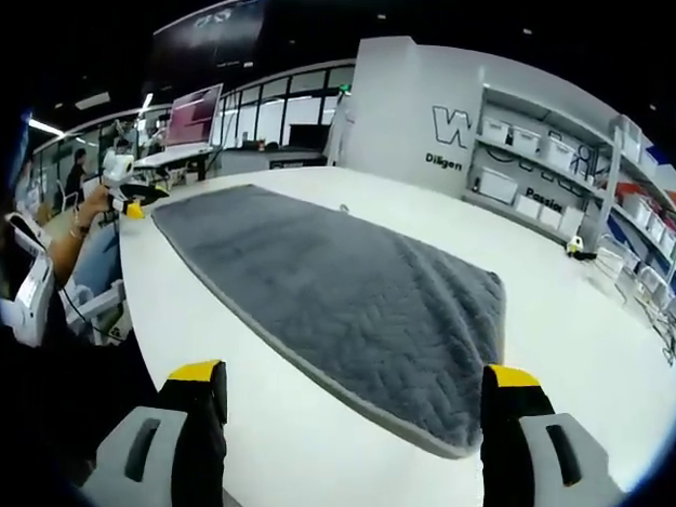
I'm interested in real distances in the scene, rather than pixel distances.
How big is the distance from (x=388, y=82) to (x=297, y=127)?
2002 mm

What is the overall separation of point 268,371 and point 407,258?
0.262 m

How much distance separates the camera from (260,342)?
183 mm

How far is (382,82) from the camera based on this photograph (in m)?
2.304

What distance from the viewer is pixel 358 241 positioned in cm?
38.3

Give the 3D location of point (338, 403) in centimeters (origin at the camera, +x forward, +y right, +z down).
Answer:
(14.0, -0.1, 10.8)

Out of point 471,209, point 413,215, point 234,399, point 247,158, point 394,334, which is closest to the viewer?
point 234,399

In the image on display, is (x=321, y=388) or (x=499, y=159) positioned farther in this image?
(x=499, y=159)

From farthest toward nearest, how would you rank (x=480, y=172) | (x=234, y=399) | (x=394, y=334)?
(x=480, y=172)
(x=394, y=334)
(x=234, y=399)

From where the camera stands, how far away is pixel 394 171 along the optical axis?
2715mm

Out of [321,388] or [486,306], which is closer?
[321,388]

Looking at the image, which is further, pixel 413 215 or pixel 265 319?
pixel 413 215

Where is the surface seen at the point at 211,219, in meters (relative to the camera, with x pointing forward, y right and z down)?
(0.407, -0.255, -0.069)

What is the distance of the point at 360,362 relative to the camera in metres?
0.174

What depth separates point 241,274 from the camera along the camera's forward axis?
0.265m

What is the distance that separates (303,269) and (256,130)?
557.6cm

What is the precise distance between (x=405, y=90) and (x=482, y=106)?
98.0 cm

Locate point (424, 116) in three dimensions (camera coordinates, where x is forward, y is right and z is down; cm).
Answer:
(227.0, 102.1, -168.2)

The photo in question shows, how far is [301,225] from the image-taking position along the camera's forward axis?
41.7cm

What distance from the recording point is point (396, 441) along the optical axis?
0.113 m

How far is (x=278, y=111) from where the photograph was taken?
4122 millimetres

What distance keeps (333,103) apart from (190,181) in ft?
11.763

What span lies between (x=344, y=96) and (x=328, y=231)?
9.301 feet
